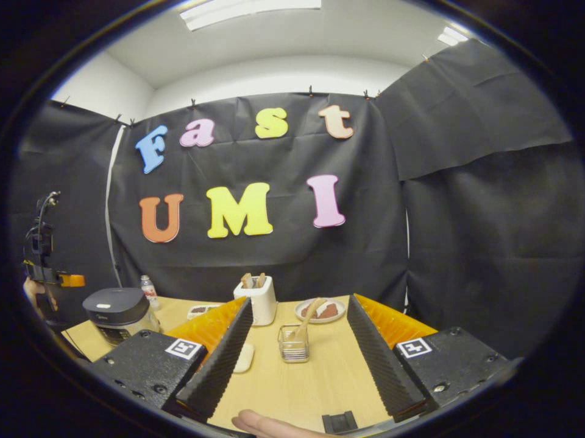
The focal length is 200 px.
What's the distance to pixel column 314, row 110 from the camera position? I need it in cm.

108.8 centimetres.

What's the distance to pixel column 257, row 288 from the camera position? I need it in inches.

26.6 inches.

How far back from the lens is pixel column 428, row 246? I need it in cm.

84.0 centimetres.

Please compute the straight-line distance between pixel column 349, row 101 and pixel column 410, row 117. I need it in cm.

47.7 centimetres.

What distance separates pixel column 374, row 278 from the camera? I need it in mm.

996 millimetres.

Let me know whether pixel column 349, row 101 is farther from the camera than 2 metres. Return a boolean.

False

